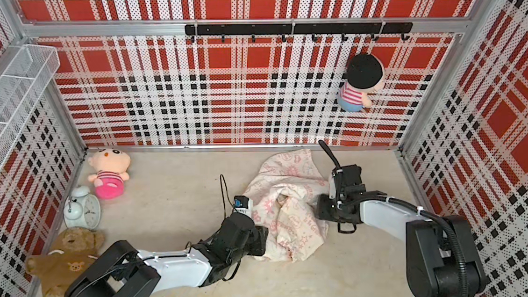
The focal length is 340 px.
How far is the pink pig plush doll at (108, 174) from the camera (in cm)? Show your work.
Edges: (107, 199), (110, 148)
Real size ≈ 16.7 cm
Apparent size = sqrt((110 - 107)^2 + (199 - 148)^2) = 51 px
Distance from the camera = focal length * real size / apparent size = 340 * 16.7 / 51 = 111.3 cm
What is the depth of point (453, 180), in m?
1.025
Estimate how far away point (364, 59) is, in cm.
97.5
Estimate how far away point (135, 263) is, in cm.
53.0
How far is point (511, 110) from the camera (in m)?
0.808
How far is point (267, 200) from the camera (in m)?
0.914
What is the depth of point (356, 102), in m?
1.012
